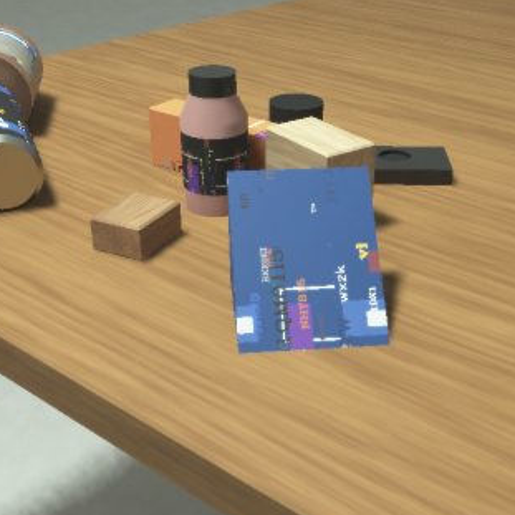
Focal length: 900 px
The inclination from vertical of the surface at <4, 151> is 1°.
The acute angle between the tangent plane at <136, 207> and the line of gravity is 90°.
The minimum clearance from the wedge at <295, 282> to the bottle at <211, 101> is 88 millimetres.
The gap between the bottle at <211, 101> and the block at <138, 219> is 29 millimetres.
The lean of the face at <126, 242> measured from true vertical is 0°.
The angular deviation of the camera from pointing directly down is 63°.
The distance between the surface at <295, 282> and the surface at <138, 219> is 123 millimetres.
